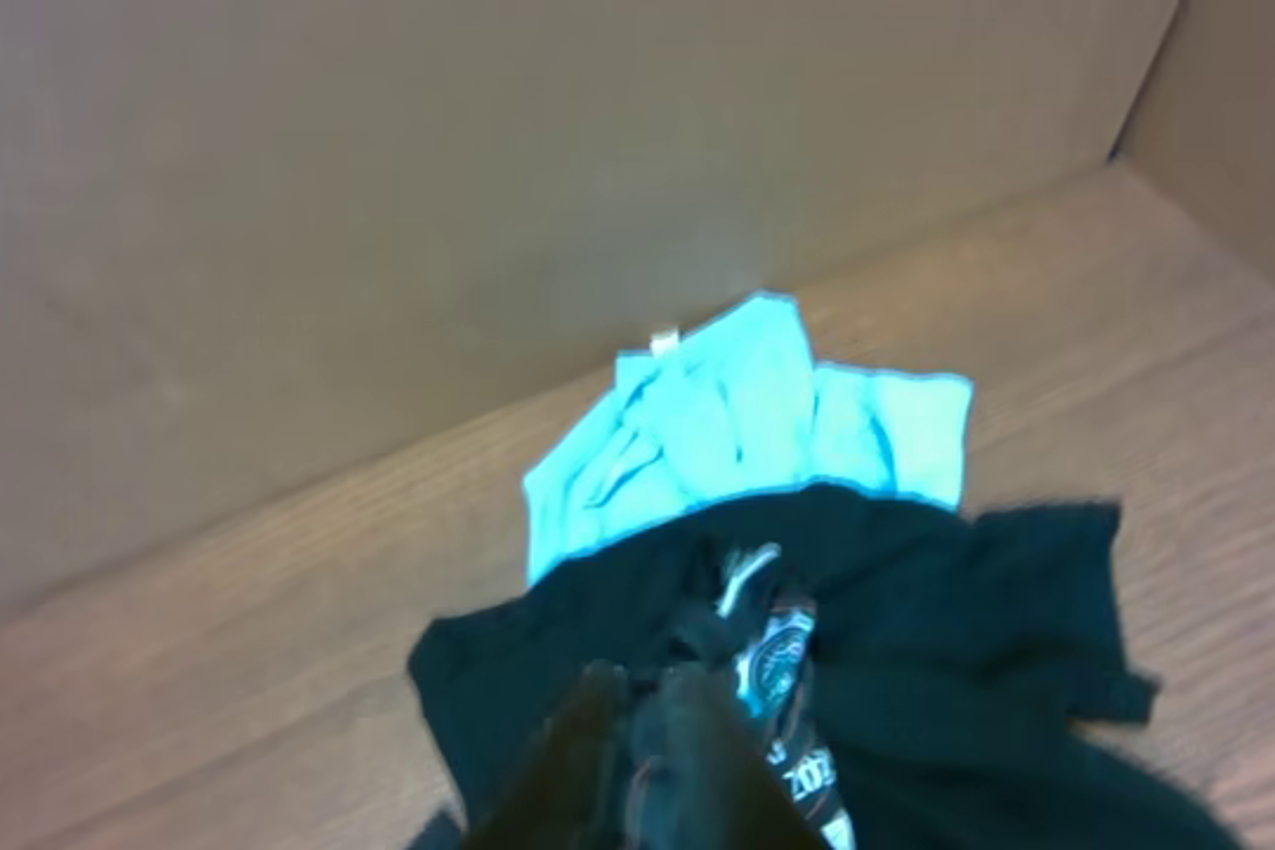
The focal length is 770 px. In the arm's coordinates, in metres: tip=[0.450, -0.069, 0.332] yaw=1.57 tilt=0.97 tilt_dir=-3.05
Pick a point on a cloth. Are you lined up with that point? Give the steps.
Cloth: pixel (966, 657)
Going straight down, the gripper lands at: (730, 835)
Gap right in the image ≈ 0.126 m
Gap up in the image ≈ 0.081 m
Image right, in the arm's axes = (cos(yaw), sin(yaw)) = (cos(1.57), sin(1.57)) = (0.001, 1.000)
Image up, in the arm's axes = (-sin(yaw), cos(yaw)) = (-1.000, 0.001)
Move = gap right × image right + gap up × image up = 0.126 × (0.001, 1.000) + 0.081 × (-1.000, 0.001) = (-0.081, 0.126) m
New position = tip + move = (0.450, -0.069) + (-0.081, 0.126) = (0.369, 0.057) m
Distance to move = √((-0.081)² + 0.126²) = 0.150 m
Lined up (within 0.02 m)? 0.150 ≥ 0.02, so no
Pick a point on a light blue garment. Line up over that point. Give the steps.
Light blue garment: pixel (726, 421)
Going straight down, the gripper lands at: (730, 835)
Gap right in the image ≈ 0.009 m
Gap up in the image ≈ 0.241 m
Image right, in the arm's axes = (cos(yaw), sin(yaw)) = (cos(1.57), sin(1.57)) = (0.001, 1.000)
Image up, in the arm's axes = (-sin(yaw), cos(yaw)) = (-1.000, 0.001)
Move = gap right × image right + gap up × image up = 0.009 × (0.001, 1.000) + 0.241 × (-1.000, 0.001) = (-0.241, 0.009) m
New position = tip + move = (0.450, -0.069) + (-0.241, 0.009) = (0.209, -0.060) m
Distance to move = √((-0.241)² + 0.009²) = 0.241 m
Lined up before moving (within 0.02 m)? 0.241 ≥ 0.02, so no
